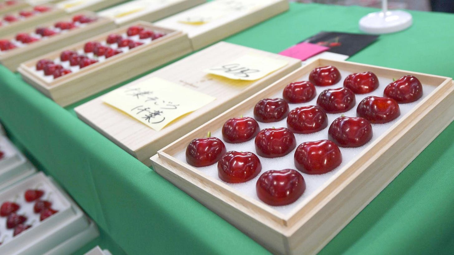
How much is the distance from the paper note on wood seen at x=156, y=101 to the wooden box seen at x=190, y=79?
5.3 centimeters
How much is the distance from the spot at x=391, y=32 to the pink paper seen at x=303, y=50?
9.2 centimeters
How much is the distance from the red cherry seen at x=280, y=187 to the spot at x=261, y=143?
5.4 centimeters
How much is the distance from the spot at x=145, y=141 to the spot at x=312, y=122?
13.5 centimeters
Could you estimate how far the red cherry seen at x=280, y=187 is from the camera?
40.5 centimeters
Which is at less depth: the paper note on wood seen at x=156, y=101 or the spot at x=312, y=122?
the spot at x=312, y=122
I'm trying to figure out if the spot at x=145, y=141 or the pink paper is closer to the camera. Which?
the spot at x=145, y=141
